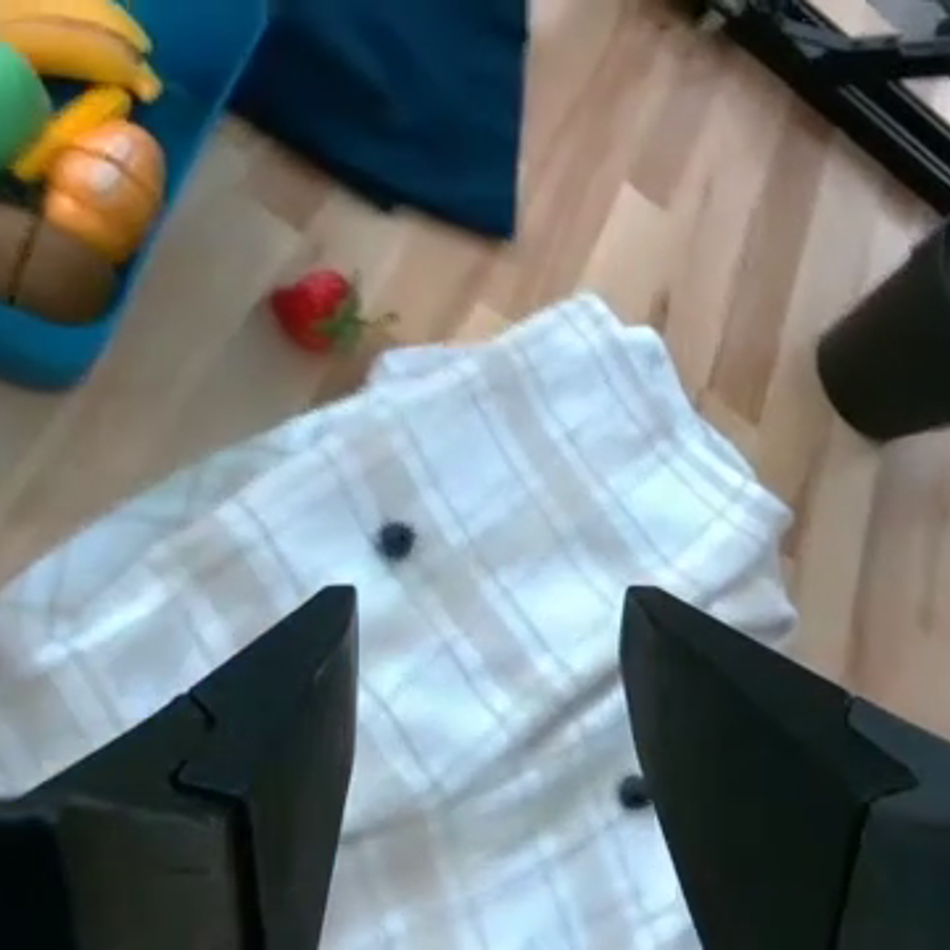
Which one are the fingertips closer to: the yellow banana at <96, 106> or the red strawberry at <320, 307>? Tell me briefly.
=> The red strawberry.
Relative to the hand, does the plaid cloth at <523, 444> fall on the left or right? Tell me briefly.
=> The plaid cloth at <523, 444>? right.
